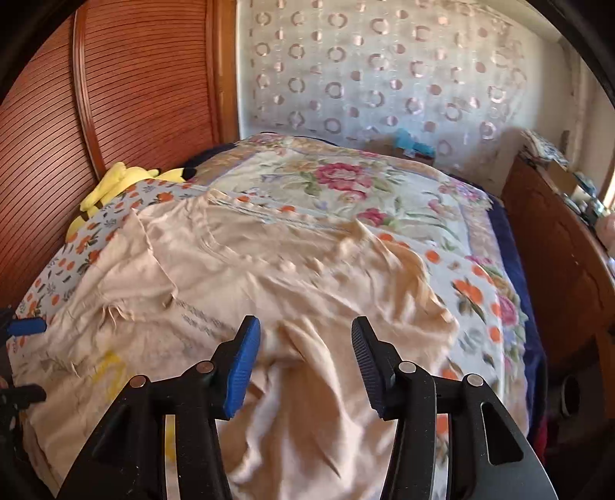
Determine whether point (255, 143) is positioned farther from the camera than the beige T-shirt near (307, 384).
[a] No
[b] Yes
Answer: [b] Yes
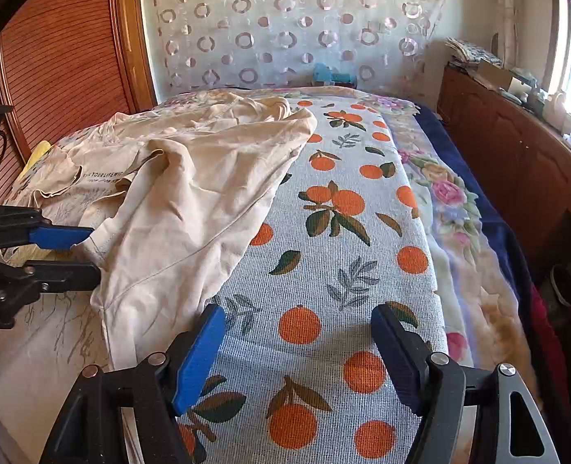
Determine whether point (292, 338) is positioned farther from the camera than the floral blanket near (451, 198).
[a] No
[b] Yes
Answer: [a] No
